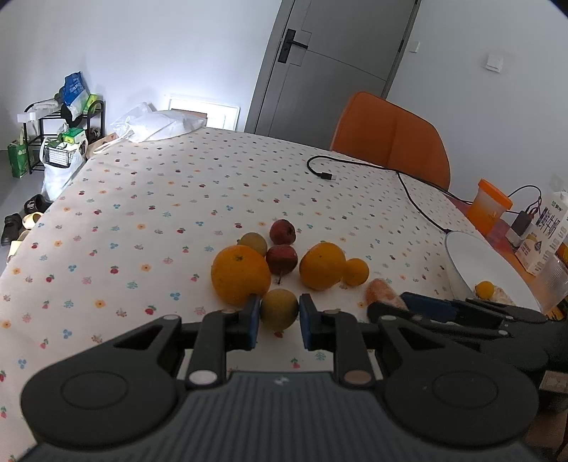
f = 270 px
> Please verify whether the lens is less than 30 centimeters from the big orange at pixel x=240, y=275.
yes
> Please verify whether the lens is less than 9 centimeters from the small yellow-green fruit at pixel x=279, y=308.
no
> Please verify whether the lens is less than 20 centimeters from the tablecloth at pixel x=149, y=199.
no
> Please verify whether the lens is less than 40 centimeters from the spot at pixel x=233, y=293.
yes
